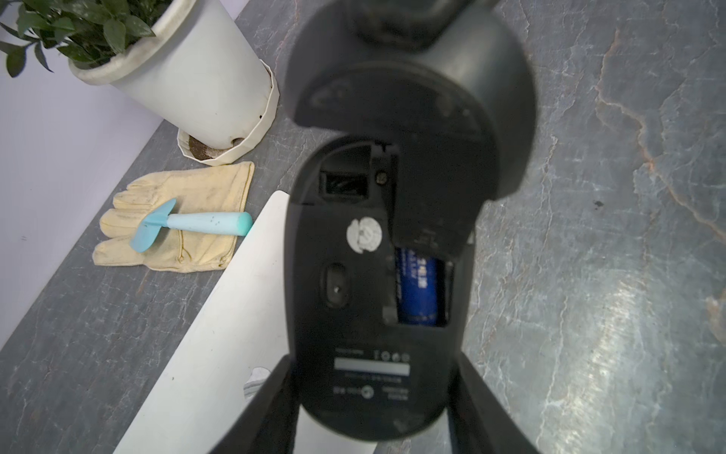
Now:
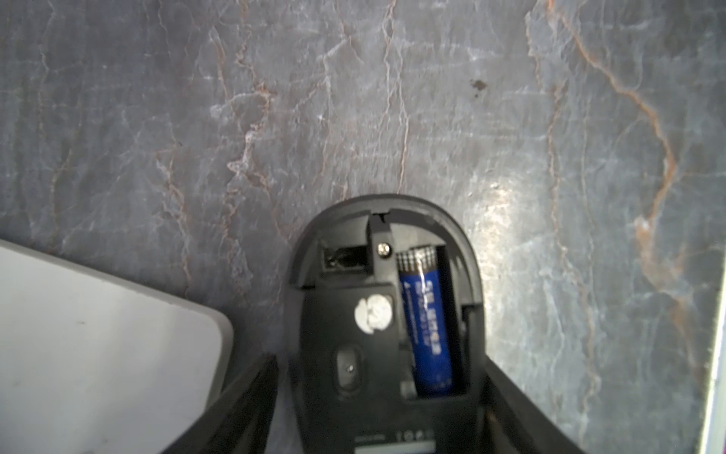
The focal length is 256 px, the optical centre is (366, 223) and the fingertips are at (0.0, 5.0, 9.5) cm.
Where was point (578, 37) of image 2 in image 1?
[670, 187]
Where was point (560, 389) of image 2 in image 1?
[639, 383]
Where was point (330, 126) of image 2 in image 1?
[507, 210]
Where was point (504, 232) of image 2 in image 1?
[607, 284]
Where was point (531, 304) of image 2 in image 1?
[623, 327]
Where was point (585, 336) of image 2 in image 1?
[661, 357]
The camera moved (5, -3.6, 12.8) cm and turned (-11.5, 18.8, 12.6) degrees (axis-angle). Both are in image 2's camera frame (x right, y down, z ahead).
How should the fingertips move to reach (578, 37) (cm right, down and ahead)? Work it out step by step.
Same point in image 1: (670, 187)
Lens distortion: small, but non-square pixels can throw off triangulation
Depth ≈ 10.7 cm
Right of the camera ≈ 8.9 cm
Down from the camera ≈ -7.3 cm
From the fingertips = (right, down, depth) − fingertips = (8.9, -7.3, 10.7) − (0.0, 5.0, 9.5) = (8.9, -12.3, 1.2) cm
Between the fingers? no
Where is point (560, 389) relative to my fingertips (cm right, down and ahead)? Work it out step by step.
Same point in image 1: (639, 383)
Lens distortion: small
Corrected for the turn = (639, 383) rotated by (11.5, -18.8, -12.6) degrees = (506, 256)
Parallax in y = 256 − 389 = -133 px
Pixels from centre = 256 − 223 = 33 px
Depth = (focal length × move down − pixels from centre × move ahead) / parallax = (256 × (-3.6) − 33 × 12.8) / (-133) = (-921.6 − 422.4) / (-133) = -1344 / (-133) = 10.1 cm
Right of the camera ≈ 7.7 cm
Down from the camera ≈ 6.2 cm
From the fingertips = (right, down, depth) − fingertips = (7.7, 6.2, 10.1) − (0.0, 5.0, 9.5) = (7.7, 1.2, 0.6) cm
Between the fingers? no
